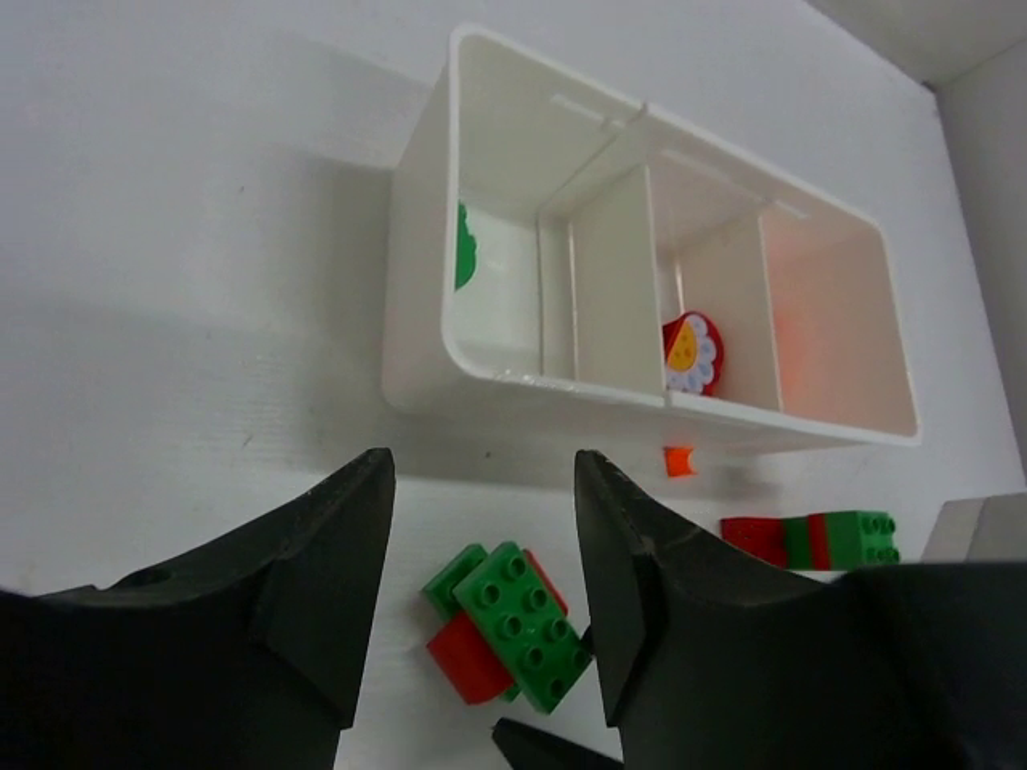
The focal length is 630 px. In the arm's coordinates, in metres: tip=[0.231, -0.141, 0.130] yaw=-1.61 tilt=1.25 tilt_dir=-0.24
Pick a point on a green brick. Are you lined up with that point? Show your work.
Green brick: pixel (504, 597)
Where the gripper would land, going straight down: (335, 516)
Gap right in the image ~ 0.059 m
Gap up in the image ~ -0.033 m
Image right, in the arm's axes = (cos(yaw), sin(yaw)) = (cos(-1.61), sin(-1.61)) = (-0.039, -0.999)
Image up, in the arm's axes = (-sin(yaw), cos(yaw)) = (0.999, -0.039)
Move = gap right * image right + gap up * image up = 0.059 * (-0.039, -0.999) + (-0.033) * (0.999, -0.039) = (-0.035, -0.058) m
New position = tip + move = (0.231, -0.141) + (-0.035, -0.058) = (0.196, -0.199) m
Length of the move = sqrt((-0.035)**2 + (-0.058)**2) = 0.068 m
Lined up (within 0.02 m)? 0.068 >= 0.02, so no
